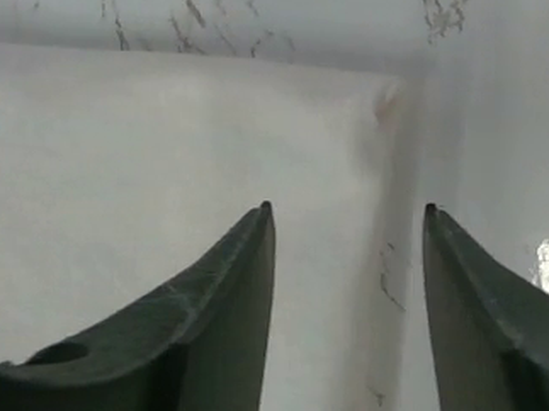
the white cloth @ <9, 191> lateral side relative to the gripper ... left
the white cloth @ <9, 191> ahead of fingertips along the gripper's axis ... 2.5 in
